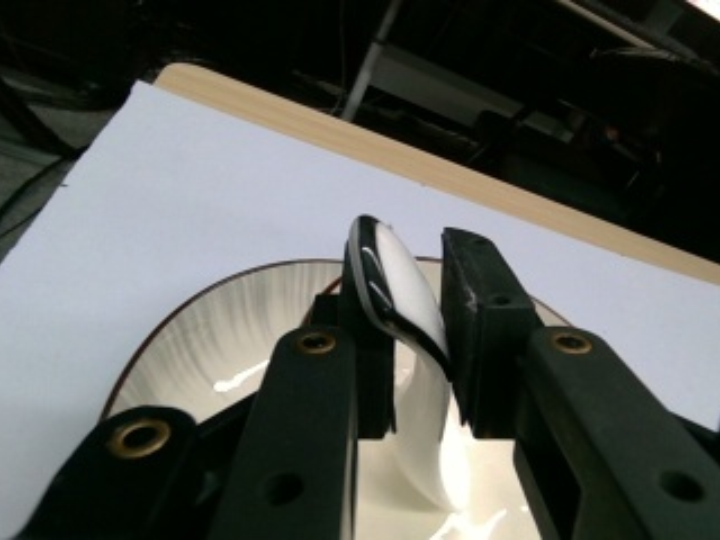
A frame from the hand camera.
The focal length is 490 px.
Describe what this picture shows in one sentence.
A black gripper holds a curved white object with a black edge over a shiny white bowl with a dark rim, which sits on a white surface with a light wooden edge.
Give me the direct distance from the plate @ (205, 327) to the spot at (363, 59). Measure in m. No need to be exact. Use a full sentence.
The real-world distance between the plate @ (205, 327) and the spot at (363, 59) is approximately 1.6 m.
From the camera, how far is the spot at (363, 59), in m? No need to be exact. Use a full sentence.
The camera is separated from the spot at (363, 59) by 1.6 m.
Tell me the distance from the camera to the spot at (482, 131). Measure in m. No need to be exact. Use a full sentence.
The camera is separated from the spot at (482, 131) by 1.2 m.
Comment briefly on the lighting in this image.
Bright on the table with glare in the bowl, dark background.
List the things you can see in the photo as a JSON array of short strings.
["black gripper jaws", "white curved object with a black edge", "white bowl with a dark rim", "white sheet", "light wooden table edge"]
